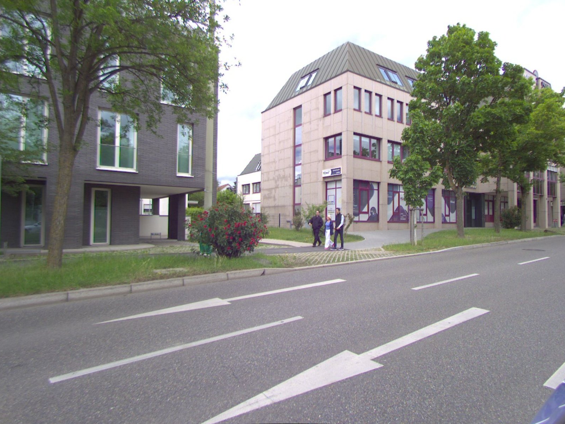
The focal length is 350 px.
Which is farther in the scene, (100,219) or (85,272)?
(100,219)

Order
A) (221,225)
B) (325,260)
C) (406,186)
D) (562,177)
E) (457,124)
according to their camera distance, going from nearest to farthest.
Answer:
(221,225) → (325,260) → (406,186) → (457,124) → (562,177)

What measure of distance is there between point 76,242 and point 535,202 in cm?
4891

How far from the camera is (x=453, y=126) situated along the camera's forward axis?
716 inches

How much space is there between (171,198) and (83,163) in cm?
873

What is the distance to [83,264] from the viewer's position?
7561 millimetres

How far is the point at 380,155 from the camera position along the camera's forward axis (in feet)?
87.8

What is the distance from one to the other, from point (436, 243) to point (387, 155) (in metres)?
12.9

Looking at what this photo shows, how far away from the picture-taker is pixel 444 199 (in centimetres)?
3174

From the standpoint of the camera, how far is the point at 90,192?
16974mm

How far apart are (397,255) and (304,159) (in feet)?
59.0

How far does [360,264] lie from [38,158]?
11.5m

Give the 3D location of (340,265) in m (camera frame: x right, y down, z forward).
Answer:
(1.61, 1.43, 9.72)

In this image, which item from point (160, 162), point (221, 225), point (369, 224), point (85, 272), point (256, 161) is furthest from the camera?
point (256, 161)

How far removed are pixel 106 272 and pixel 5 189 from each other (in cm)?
828

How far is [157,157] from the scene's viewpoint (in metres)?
17.3

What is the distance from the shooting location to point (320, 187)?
88.5 feet

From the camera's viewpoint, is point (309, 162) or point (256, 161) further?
point (256, 161)

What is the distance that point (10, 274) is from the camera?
23.6ft

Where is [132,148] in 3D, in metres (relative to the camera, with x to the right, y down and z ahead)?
(-7.15, -2.91, 16.90)

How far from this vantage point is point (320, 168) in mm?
27069

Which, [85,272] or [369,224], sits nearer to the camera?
[85,272]

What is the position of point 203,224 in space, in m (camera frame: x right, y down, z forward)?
(-2.10, 0.31, 9.49)
